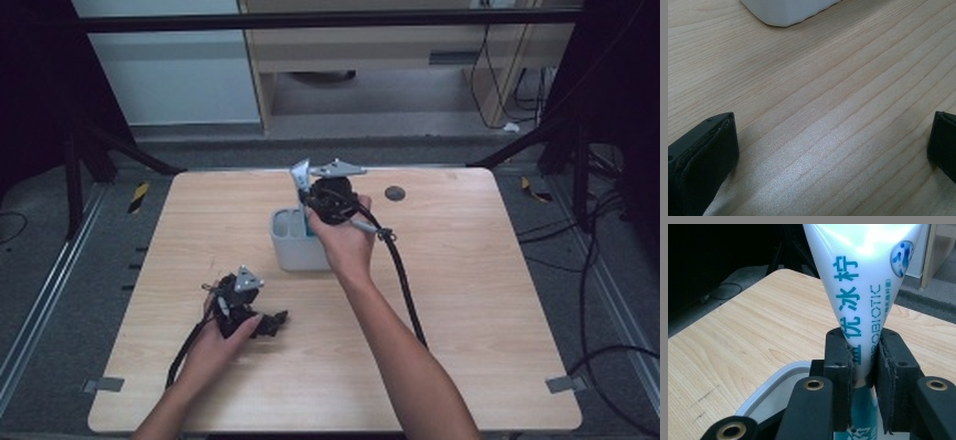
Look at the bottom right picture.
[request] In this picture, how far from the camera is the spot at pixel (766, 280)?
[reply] 50.0 cm.
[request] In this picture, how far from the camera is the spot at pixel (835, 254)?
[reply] 7.3 cm.
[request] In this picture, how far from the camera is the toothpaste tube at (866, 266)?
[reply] 7.3 cm.
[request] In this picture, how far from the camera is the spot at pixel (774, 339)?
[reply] 37.2 cm.
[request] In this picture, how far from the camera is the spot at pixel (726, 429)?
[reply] 6.1 cm.
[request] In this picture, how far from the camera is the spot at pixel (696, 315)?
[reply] 152.3 cm.
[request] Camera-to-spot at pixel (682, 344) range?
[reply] 39.6 cm.
